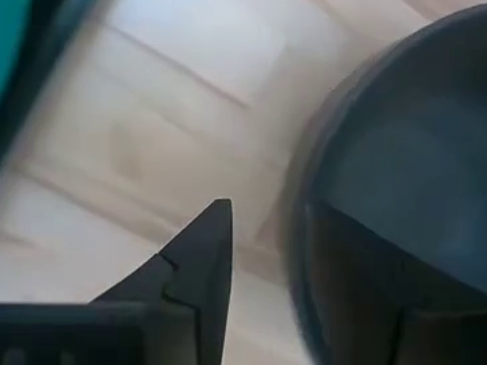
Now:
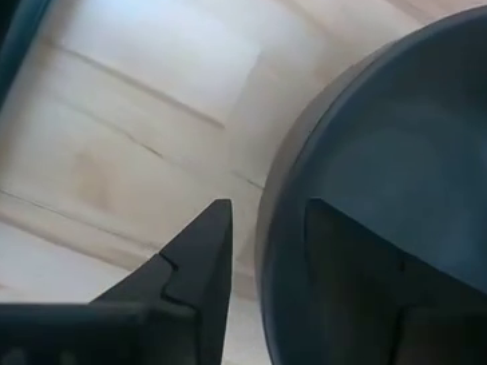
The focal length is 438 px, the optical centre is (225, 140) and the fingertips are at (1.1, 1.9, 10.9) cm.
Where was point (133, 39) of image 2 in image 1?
[171, 22]
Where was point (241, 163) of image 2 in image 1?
[263, 144]
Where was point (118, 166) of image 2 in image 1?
[150, 139]
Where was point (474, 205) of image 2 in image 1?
[478, 196]
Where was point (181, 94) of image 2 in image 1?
[210, 75]
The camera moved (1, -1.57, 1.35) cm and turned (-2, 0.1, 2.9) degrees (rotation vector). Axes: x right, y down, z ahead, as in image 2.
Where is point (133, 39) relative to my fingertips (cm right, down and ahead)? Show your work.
In image 1: (171, 22)
Lens distortion: small
Corrected for the turn = (171, 22) rotated by (2, -0.1, -2.9) degrees = (163, 8)
Shift in y = 8 - 39 = -31 px
Pixels from centre = 8 - 140 = -132 px
Depth = (focal length * move down - pixels from centre * move ahead) / shift = (438 * (-1.57) - (-132) * 1.35) / (-31) = (-687.66 - (-178.2)) / (-31) = -509.46 / (-31) = 16.4 cm
Right of the camera = (x - centre x) * depth / focal length = (133 - 225) * 16.4 / 438 = -3.4 cm
Down from the camera = (y - centre y) * depth / focal length = (39 - 140) * 16.4 / 438 = -3.8 cm
From the fingertips = (right, down, depth) - fingertips = (-3.4, -3.8, 16.4) - (1.1, 1.9, 10.9) = (-4.5, -5.7, 5.5) cm
If I closed now, would that point be between the fingertips? no
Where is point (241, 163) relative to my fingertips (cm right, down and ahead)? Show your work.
In image 1: (263, 144)
Lens distortion: small
Corrected for the turn = (263, 144) rotated by (2, -0.1, -2.9) degrees = (262, 127)
Shift in y = 127 - 163 = -36 px
Pixels from centre = 127 - 140 = -13 px
Depth = (focal length * move down - pixels from centre * move ahead) / shift = (438 * (-1.57) - (-13) * 1.35) / (-36) = (-687.66 - (-17.55)) / (-36) = -670.11 / (-36) = 18.6 cm
Right of the camera = (x - centre x) * depth / focal length = (241 - 225) * 18.6 / 438 = 0.7 cm
Down from the camera = (y - centre y) * depth / focal length = (163 - 140) * 18.6 / 438 = 1.0 cm
From the fingertips = (right, down, depth) - fingertips = (0.7, 1.0, 18.6) - (1.1, 1.9, 10.9) = (-0.4, -0.9, 7.7) cm
If I closed now, would that point be between the fingertips? no
